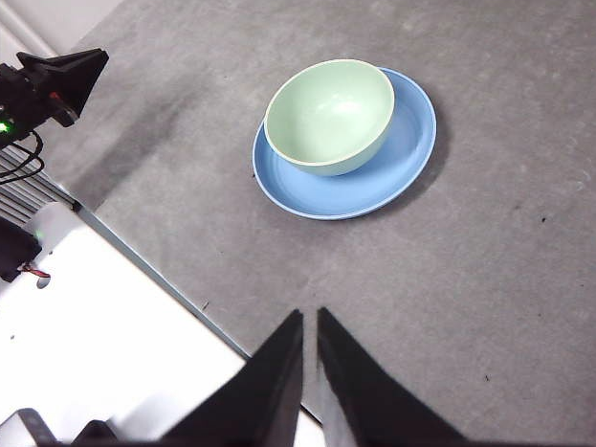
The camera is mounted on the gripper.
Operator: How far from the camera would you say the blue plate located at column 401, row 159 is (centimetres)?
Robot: It's about 44.1 cm away.
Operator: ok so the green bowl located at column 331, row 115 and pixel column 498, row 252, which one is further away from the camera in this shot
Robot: The green bowl located at column 331, row 115, it's more distant.
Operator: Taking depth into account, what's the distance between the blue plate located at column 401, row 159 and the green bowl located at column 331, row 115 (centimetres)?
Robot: The distance is about 9.9 cm.
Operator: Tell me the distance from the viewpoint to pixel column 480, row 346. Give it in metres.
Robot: The depth is 0.349 m.
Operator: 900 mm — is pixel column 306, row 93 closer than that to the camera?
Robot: Yep.
